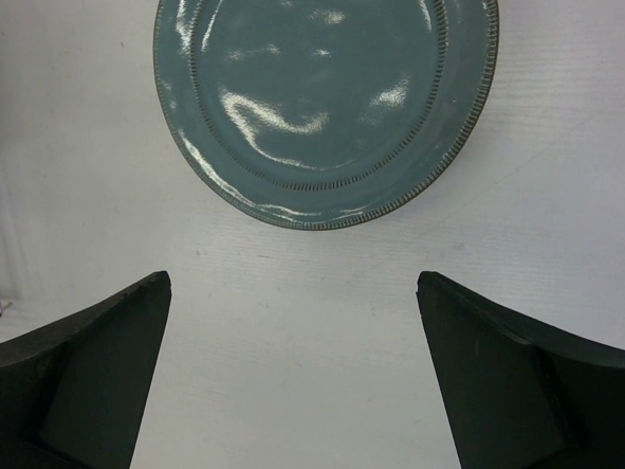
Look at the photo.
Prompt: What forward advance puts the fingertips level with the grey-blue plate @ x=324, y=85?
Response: Around 175 mm to go.

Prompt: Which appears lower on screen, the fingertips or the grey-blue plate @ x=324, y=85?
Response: The fingertips are lower in the picture.

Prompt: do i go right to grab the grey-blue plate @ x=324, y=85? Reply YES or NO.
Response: YES.

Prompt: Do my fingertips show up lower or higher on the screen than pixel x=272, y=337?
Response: In the image, the fingertips appear higher than pixel x=272, y=337.

